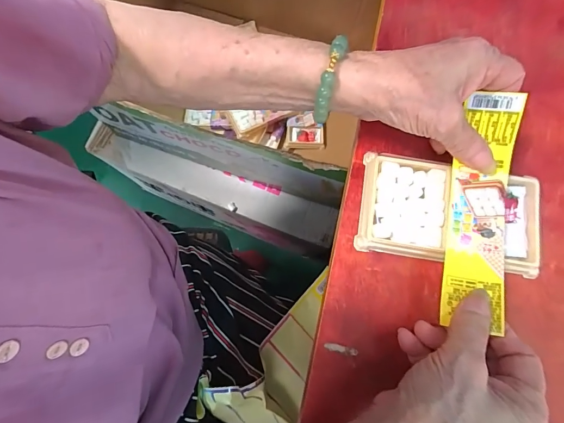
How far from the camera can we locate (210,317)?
38.7 centimetres

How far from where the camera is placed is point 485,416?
172 millimetres

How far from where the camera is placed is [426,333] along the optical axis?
0.751 feet

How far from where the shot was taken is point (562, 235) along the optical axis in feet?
0.890

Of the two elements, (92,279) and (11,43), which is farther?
(92,279)

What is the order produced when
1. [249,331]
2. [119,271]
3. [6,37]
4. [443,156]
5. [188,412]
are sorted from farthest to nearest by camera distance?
[249,331] > [188,412] > [443,156] > [119,271] > [6,37]

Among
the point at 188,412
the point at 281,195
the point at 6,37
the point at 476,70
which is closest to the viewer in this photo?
the point at 6,37

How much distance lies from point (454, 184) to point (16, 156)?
29.7 cm

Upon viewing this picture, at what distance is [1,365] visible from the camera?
18.5 cm

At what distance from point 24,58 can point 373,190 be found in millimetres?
245

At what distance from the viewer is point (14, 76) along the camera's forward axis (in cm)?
18.6

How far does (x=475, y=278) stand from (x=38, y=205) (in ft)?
0.947

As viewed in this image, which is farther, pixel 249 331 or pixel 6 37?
pixel 249 331

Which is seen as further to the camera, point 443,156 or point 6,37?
point 443,156

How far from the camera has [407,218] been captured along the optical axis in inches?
10.30

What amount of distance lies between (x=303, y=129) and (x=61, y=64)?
48.1 centimetres

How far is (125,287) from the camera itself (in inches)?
9.78

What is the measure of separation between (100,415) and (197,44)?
27.0cm

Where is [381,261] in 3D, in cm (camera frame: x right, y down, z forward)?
(7.7, 3.9, 26.2)

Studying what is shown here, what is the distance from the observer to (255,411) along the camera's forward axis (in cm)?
37.0

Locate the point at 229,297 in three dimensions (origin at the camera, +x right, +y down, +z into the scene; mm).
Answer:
(-65, 106, 407)

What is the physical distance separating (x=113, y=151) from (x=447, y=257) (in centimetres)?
65.9

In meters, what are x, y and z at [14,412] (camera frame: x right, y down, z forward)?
(-0.156, 0.118, 0.187)
